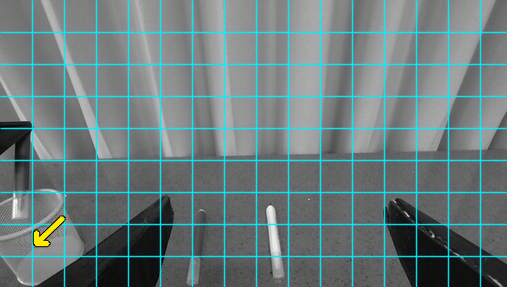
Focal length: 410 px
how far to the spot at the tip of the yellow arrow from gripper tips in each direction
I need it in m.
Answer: Left 0.226 metres; down 0.218 metres; forward 0.225 metres.
